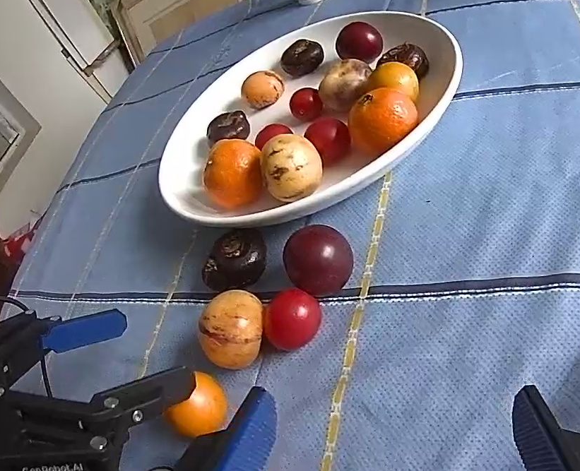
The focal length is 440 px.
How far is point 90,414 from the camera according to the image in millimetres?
155

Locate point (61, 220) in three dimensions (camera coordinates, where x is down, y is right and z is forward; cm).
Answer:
(-2.7, -30.4, 51.8)

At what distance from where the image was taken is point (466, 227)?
22.8cm

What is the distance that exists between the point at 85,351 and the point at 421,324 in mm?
288

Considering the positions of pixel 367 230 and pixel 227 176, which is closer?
pixel 367 230

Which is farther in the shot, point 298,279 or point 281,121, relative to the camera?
point 281,121

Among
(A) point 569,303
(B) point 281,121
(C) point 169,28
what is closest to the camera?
(A) point 569,303

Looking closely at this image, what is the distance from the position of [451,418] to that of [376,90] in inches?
7.66

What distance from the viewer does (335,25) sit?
39.5 centimetres

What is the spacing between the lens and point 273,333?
224mm

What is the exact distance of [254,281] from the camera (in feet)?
0.92

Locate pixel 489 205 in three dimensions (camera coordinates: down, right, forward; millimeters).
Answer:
(-19, 112, 228)

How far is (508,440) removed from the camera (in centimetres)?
15.3

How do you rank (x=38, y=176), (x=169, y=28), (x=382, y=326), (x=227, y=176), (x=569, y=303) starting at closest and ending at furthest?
1. (x=569, y=303)
2. (x=382, y=326)
3. (x=227, y=176)
4. (x=38, y=176)
5. (x=169, y=28)

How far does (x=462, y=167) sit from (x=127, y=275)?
285mm

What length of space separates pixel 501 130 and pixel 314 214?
0.14 m

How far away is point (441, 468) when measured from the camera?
0.16 m

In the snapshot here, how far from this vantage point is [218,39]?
2.113ft

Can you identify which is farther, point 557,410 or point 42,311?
point 42,311

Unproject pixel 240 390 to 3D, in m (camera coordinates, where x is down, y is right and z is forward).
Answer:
(0.087, -0.031, 0.239)

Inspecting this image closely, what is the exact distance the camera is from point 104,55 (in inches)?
60.25

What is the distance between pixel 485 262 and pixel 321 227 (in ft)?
0.30

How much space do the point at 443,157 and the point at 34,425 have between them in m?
0.27
